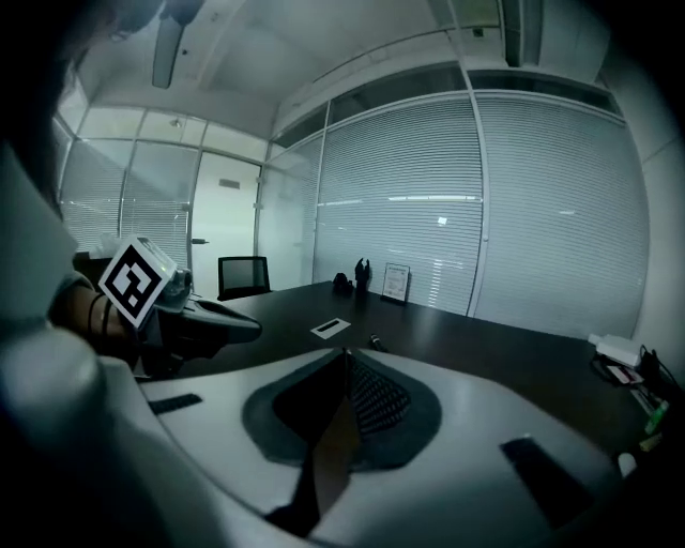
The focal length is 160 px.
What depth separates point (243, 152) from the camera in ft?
6.028

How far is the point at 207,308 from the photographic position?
0.183m

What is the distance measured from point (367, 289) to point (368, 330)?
581 mm

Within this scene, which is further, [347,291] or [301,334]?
[347,291]

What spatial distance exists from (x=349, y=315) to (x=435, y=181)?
0.945 m

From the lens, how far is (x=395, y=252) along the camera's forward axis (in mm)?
1056

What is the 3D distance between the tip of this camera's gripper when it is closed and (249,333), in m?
0.139

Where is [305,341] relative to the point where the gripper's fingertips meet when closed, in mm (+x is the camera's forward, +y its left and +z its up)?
(416, 128, -193)

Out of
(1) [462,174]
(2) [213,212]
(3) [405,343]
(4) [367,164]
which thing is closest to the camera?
(3) [405,343]

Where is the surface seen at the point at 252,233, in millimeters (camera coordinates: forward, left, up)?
(2256, 1422, 565)

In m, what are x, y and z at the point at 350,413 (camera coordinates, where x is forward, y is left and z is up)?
(0.275, -0.012, -0.301)

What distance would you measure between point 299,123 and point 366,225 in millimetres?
1802

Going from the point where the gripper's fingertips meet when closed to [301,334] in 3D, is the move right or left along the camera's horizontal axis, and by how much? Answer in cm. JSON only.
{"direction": "left", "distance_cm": 15.3}

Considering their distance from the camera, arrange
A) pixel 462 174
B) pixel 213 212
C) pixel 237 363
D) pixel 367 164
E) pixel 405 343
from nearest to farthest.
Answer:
pixel 237 363, pixel 405 343, pixel 462 174, pixel 367 164, pixel 213 212

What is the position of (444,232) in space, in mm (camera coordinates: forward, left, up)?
(858, -592, 225)

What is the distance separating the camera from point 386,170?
103.6 centimetres

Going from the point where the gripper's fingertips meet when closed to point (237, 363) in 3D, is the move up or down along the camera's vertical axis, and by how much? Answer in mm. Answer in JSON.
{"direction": "down", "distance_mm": 206}

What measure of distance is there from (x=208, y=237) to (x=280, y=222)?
104.9 cm

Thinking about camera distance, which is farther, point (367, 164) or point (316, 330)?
point (367, 164)

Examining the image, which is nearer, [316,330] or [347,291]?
[316,330]

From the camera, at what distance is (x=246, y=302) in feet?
2.558

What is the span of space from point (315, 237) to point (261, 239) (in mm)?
1202

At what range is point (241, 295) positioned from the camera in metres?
1.296

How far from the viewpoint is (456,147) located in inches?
29.15

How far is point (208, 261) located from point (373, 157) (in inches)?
90.65

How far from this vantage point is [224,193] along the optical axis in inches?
70.89

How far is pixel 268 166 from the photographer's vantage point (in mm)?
2056
